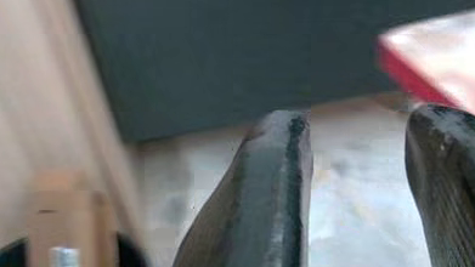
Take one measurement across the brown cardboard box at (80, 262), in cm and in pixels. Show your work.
True size ≈ 12.7 cm
Endpoints: (28, 266), (114, 260)
Size in pixels = √((114 − 28)² + (266 − 260)²) = 86 px
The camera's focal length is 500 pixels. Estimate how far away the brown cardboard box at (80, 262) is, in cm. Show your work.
Depth = focal length × true size ÷ size in pixels = 500 × 12.7 ÷ 86 = 73.8 cm
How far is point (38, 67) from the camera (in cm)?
72.3
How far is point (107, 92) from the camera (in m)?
0.95
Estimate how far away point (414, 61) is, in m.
0.28
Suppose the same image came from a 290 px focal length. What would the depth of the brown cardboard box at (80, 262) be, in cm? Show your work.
Depth = focal length × true size ÷ size in pixels = 290 × 12.7 ÷ 86 = 42.8 cm
